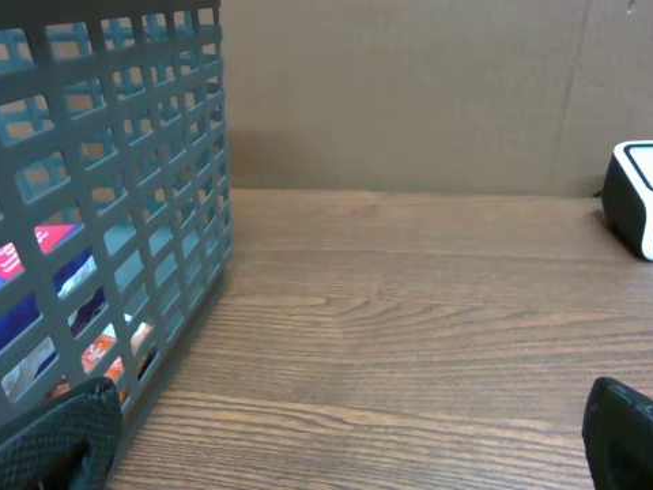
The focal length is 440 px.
(1) Gripper-to-grey basket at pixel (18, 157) alignment offset, please. Answer in mm.
Solution: 116 mm left, 32 mm up.
(2) How far is the grey basket beyond where the jaws currently end, along the gripper axis (mm)?
Solution: 82 mm.
